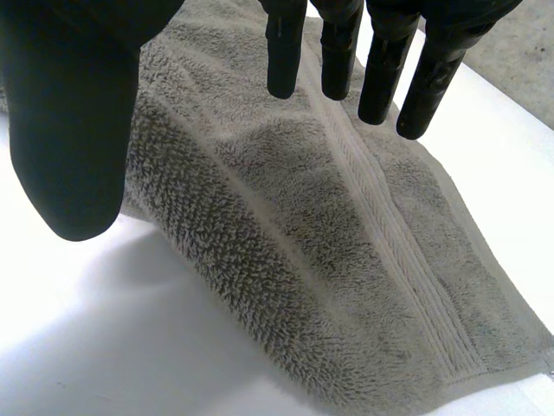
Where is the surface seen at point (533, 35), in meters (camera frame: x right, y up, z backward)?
(0.416, 0.272, -0.541)

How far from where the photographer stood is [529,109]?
57.7 centimetres

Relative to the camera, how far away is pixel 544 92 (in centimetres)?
55.6

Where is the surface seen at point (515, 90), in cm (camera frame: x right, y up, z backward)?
(41.6, 19.7, -58.1)

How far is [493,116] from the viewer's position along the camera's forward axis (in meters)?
0.500

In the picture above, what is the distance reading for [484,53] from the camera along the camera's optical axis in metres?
0.593

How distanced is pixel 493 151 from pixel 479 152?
0.102 ft

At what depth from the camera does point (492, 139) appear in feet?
1.493

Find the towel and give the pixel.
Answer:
(329, 225)

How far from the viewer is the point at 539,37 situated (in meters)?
0.537

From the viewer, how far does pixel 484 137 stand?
0.450 meters

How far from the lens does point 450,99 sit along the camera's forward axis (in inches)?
18.99
